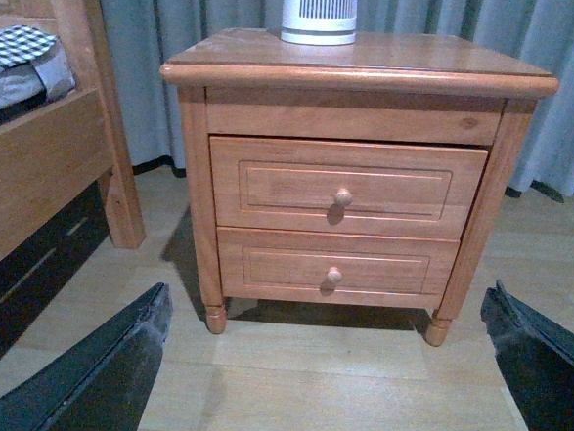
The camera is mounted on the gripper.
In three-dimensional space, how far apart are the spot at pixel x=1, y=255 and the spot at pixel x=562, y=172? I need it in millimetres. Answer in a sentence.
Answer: Taking depth into account, the spot at pixel x=1, y=255 and the spot at pixel x=562, y=172 are 1374 mm apart.
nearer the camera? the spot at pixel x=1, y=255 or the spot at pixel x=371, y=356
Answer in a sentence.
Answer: Looking at the spot at pixel x=1, y=255 and the spot at pixel x=371, y=356, the camera sits closer to the spot at pixel x=1, y=255.
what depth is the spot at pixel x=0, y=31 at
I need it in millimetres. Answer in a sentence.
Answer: Measured from the camera, the spot at pixel x=0, y=31 is 654 mm away.
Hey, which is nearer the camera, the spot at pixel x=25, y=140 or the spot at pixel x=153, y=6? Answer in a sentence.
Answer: For the spot at pixel x=25, y=140 versus the spot at pixel x=153, y=6, closer to the camera is the spot at pixel x=25, y=140.
